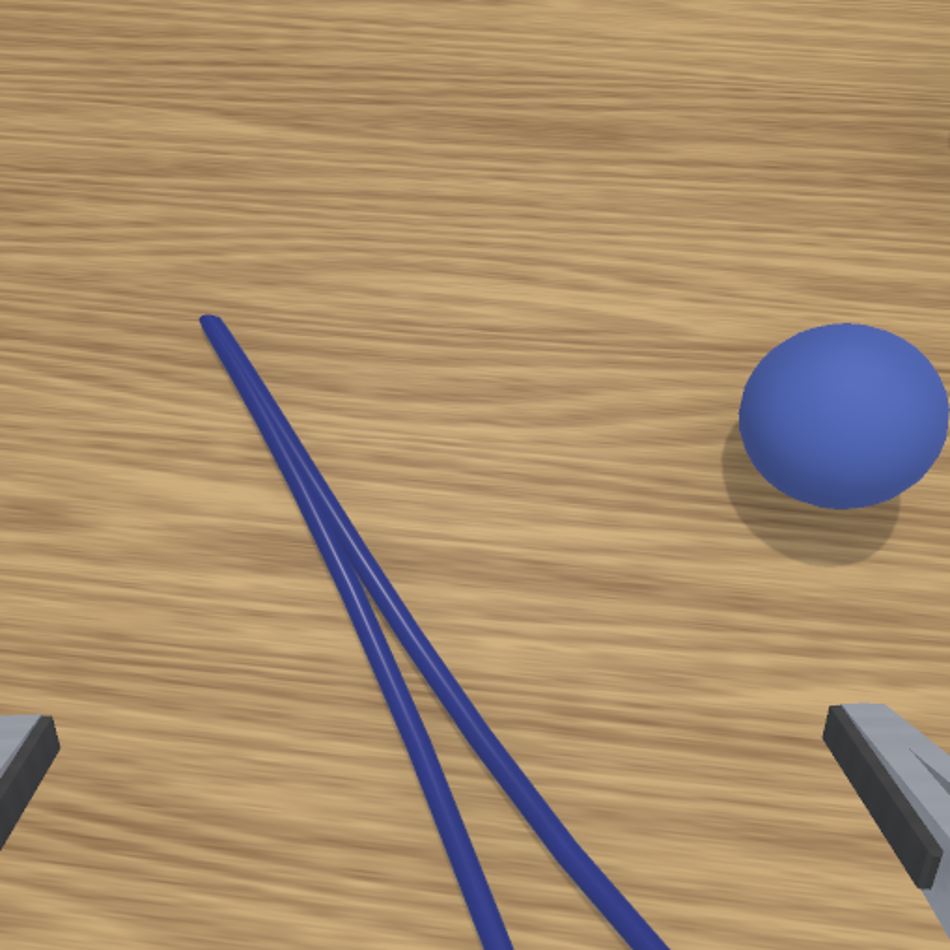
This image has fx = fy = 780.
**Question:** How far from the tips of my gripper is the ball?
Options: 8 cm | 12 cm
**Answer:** 12 cm

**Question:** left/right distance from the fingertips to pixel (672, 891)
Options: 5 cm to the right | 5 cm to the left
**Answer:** 5 cm to the right

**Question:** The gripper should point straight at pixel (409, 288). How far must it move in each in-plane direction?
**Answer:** 1 cm to the left, 1 cm up

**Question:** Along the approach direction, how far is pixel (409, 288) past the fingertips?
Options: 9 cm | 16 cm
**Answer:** 16 cm

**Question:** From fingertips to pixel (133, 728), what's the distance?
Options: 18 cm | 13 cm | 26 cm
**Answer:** 13 cm

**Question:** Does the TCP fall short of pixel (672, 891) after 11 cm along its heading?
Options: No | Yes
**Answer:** No

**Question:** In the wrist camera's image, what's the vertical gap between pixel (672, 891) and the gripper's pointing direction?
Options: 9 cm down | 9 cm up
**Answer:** 9 cm down

